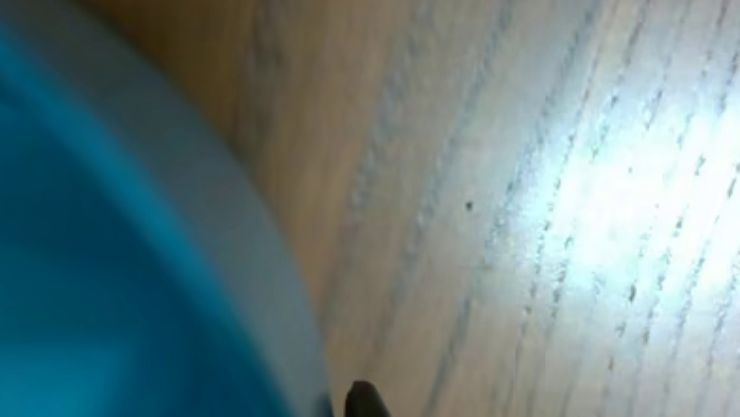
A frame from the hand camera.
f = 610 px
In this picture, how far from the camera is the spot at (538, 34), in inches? Its depth is about 4 in.
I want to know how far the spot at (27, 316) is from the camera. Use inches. Approximately 4 in.
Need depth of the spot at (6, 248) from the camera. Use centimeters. 11 cm.
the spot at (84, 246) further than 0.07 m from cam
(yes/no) Yes
